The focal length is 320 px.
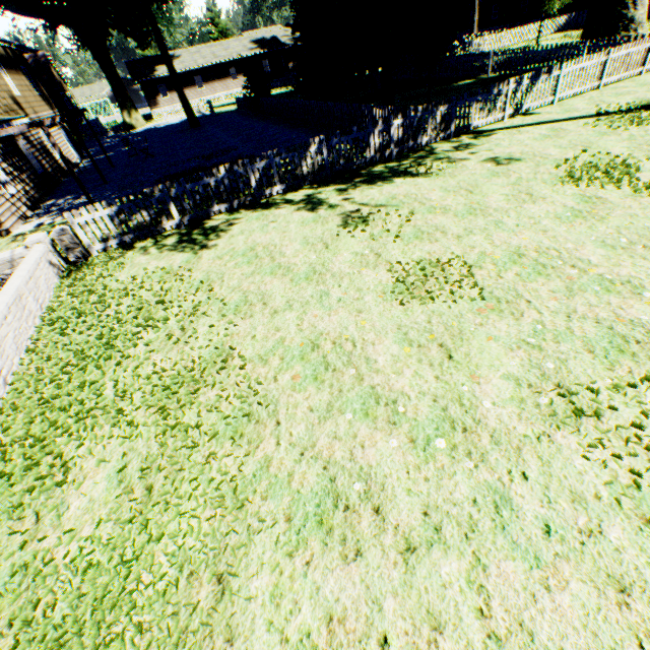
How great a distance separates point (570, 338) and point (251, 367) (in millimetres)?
4325

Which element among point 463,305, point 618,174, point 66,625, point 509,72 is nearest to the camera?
point 66,625

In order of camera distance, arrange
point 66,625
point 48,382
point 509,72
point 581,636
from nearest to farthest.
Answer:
1. point 581,636
2. point 66,625
3. point 48,382
4. point 509,72

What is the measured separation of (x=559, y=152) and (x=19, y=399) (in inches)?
530

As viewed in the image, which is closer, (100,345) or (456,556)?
(456,556)

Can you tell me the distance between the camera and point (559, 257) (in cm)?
550

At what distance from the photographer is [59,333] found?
6434mm

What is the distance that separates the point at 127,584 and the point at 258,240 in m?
6.96

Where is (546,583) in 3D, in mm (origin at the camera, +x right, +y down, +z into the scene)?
(1696, 1976, 2484)

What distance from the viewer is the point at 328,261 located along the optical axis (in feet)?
22.3

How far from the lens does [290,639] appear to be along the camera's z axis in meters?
2.51

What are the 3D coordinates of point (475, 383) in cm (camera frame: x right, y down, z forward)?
(182, 71, 393)

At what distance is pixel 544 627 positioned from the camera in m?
2.31

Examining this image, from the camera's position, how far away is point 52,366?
225 inches

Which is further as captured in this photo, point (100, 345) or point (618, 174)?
point (618, 174)

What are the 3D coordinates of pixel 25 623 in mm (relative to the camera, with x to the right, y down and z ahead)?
(-2642, 2633, 2871)

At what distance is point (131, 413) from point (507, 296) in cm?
578

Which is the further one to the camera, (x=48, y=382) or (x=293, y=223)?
(x=293, y=223)

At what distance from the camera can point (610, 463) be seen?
3020mm

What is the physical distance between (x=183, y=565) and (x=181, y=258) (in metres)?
6.97

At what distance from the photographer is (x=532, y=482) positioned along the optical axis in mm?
3016

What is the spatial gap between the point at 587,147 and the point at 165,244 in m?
12.1

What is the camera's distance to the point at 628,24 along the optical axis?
1878cm
